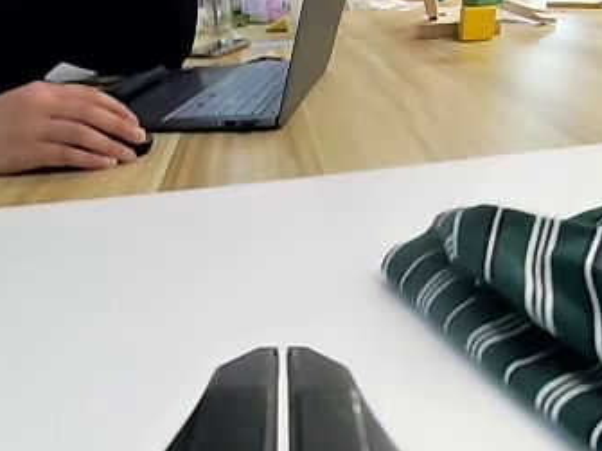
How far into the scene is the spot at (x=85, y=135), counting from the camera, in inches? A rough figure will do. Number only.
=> 18
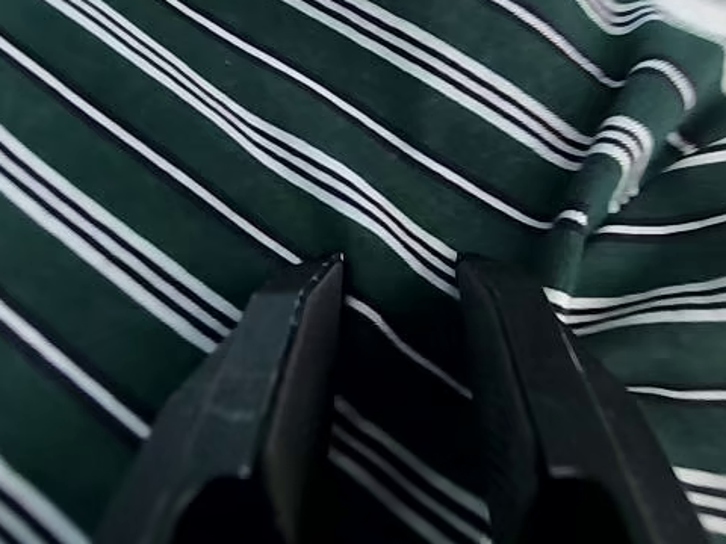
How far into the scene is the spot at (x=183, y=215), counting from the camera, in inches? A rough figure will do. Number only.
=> 4
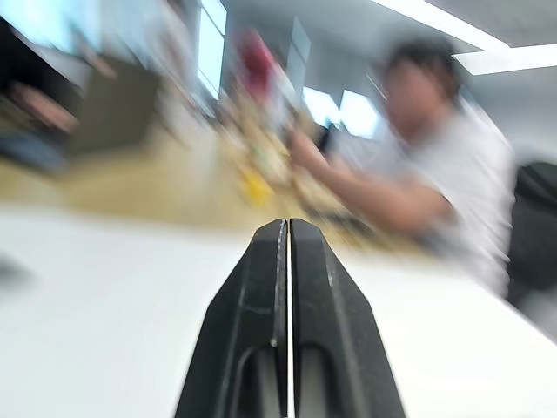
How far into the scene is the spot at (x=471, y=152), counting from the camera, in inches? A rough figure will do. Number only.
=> 24
